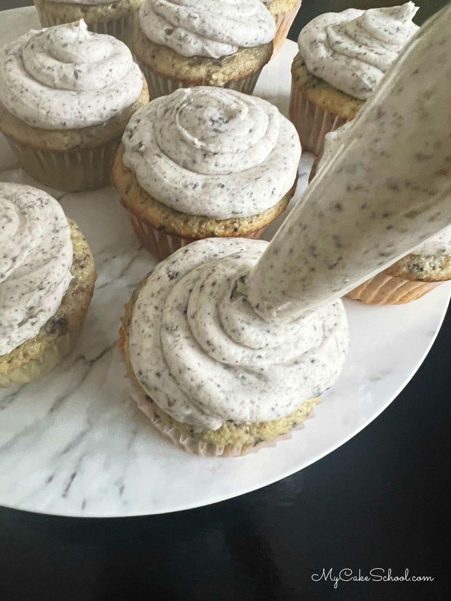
How much distance separates the camera from the pleated cupcake wrapper at column 198, row 444, in inches? Format: JSON -> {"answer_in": 8.1}
which is deeper the spot at pixel column 322, row 319 or the spot at pixel column 343, row 46
Format: JSON -> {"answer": "spot at pixel column 343, row 46"}
Give the depth of the cupcake at column 224, row 354 relative to the camera. (Unit: inches) Format: JSON -> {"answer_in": 7.5}
How far is it from the cupcake at column 224, row 354 over to the spot at pixel column 179, row 337, in inches? Format: JSON -> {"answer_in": 0.6}
